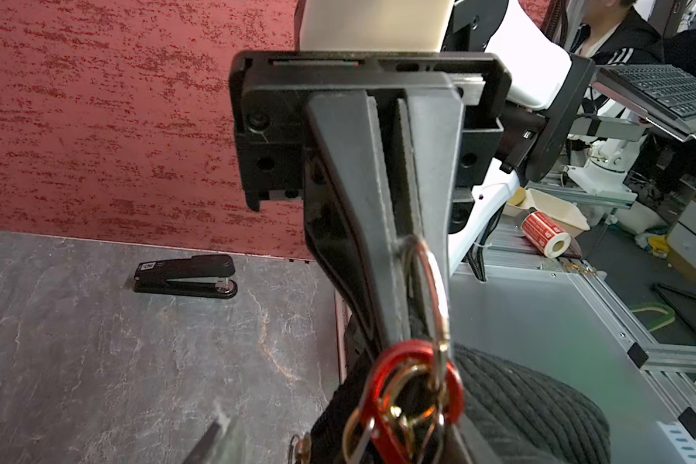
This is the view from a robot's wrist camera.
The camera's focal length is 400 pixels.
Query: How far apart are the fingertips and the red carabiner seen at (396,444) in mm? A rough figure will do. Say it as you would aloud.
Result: Fifteen millimetres.
